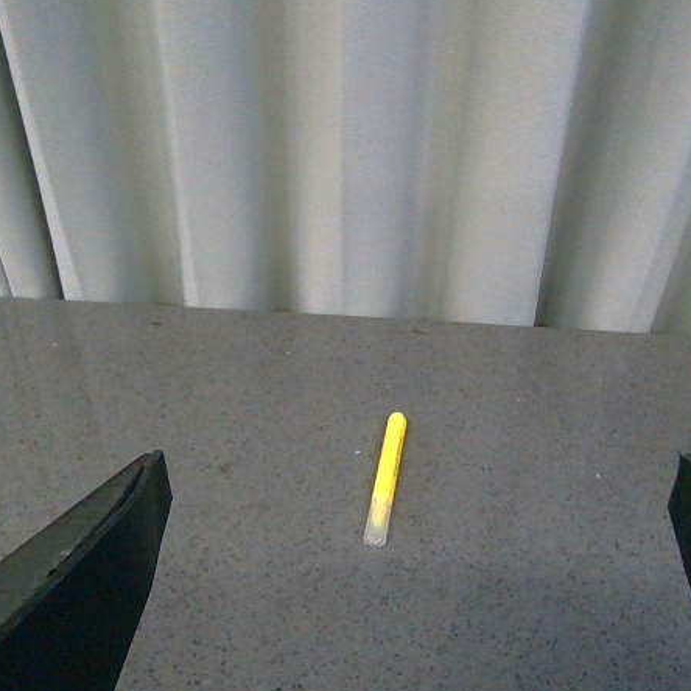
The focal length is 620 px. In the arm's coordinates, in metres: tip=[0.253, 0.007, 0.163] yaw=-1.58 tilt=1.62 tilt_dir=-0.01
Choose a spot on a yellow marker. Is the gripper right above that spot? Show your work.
Yellow marker: pixel (386, 475)
Going straight down, the gripper lands: below the image
Gap right in the image: about 0.019 m
Gap up in the image: about 0.288 m
Image right, in the arm's axes = (cos(yaw), sin(yaw)) = (cos(-1.58), sin(-1.58)) = (-0.009, -1.000)
Image up, in the arm's axes = (-sin(yaw), cos(yaw)) = (1.000, -0.009)
Move = gap right * image right + gap up * image up = 0.019 * (-0.009, -1.000) + 0.288 * (1.000, -0.009) = (0.288, -0.022) m
Target = tip + move = (0.253, 0.007) + (0.288, -0.022) = (0.541, -0.015) m
Length of the move = sqrt(0.288^2 + (-0.022)^2) = 0.289 m
Lined up (within 0.02 m)? 0.289 >= 0.02, so no
